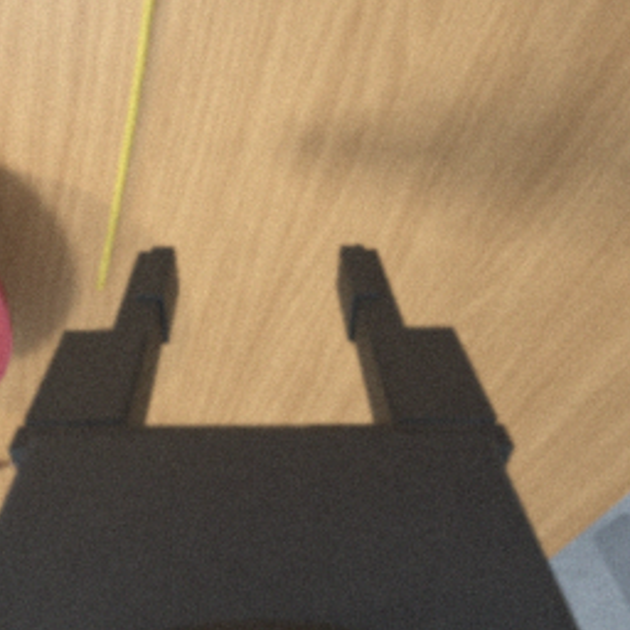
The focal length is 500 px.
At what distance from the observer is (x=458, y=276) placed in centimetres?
31.9

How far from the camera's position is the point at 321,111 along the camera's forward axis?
23.4cm

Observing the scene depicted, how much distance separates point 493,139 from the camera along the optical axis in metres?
0.255

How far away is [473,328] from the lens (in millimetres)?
352

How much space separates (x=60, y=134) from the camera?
0.227m

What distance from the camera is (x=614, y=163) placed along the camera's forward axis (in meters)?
0.273

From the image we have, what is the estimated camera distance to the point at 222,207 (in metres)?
0.268

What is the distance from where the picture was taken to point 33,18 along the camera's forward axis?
18.6 cm

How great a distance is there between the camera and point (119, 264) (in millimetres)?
289
